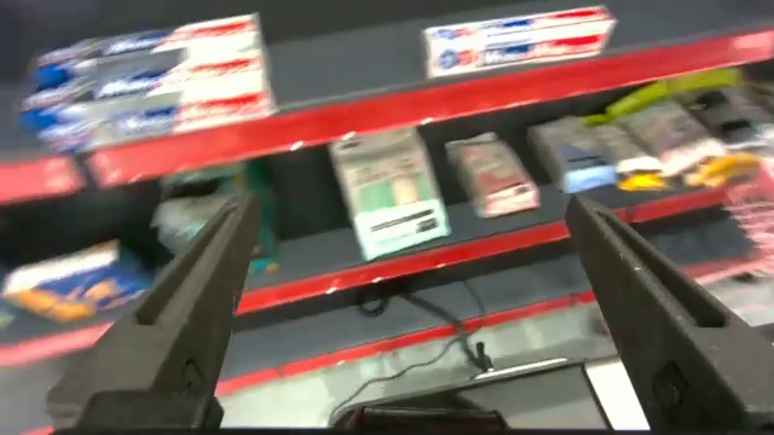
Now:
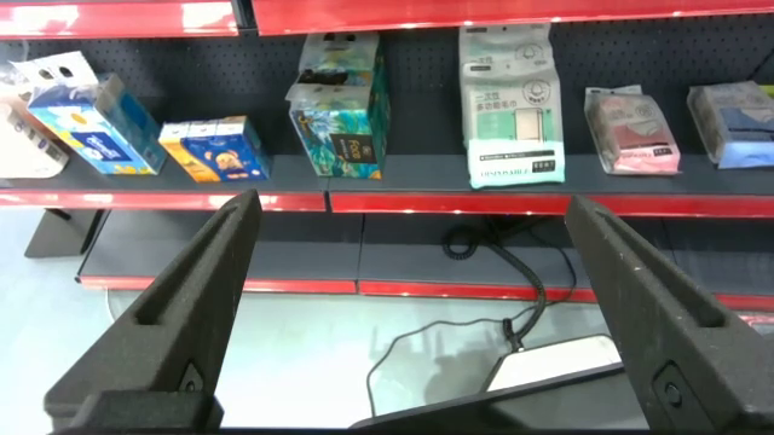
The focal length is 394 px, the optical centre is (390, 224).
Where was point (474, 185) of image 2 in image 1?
[369, 256]
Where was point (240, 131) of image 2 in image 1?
[113, 257]
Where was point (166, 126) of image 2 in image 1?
[12, 277]
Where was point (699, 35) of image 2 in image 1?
hidden
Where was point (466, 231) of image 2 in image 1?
[375, 286]
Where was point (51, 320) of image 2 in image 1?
out of view
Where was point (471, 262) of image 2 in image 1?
[386, 316]
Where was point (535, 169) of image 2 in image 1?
[420, 229]
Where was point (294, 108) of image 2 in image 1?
[164, 232]
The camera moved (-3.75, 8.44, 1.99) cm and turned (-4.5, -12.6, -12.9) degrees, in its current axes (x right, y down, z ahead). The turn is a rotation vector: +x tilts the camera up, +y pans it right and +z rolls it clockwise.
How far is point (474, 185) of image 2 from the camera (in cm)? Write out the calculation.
Same point in image 1: (369, 256)
Lens distortion: small
Without the rotation = (369, 256) rotated by (4.5, 12.6, 12.9) degrees = (452, 230)
Parallax in y = 230 - 185 = 45 px
Pixels from centre = 230 - 224 = 6 px
Depth = (focal length * move down - pixels from centre * move ahead) / parallax = (394 * 8.44 - 6 * 1.99) / 45 = (3325.36 - 11.94) / 45 = 3313.42 / 45 = 73.6 cm
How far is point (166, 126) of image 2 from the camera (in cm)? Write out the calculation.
Same point in image 1: (12, 277)
Lens distortion: too large to triangulate
Estimated depth: about 70.0 cm
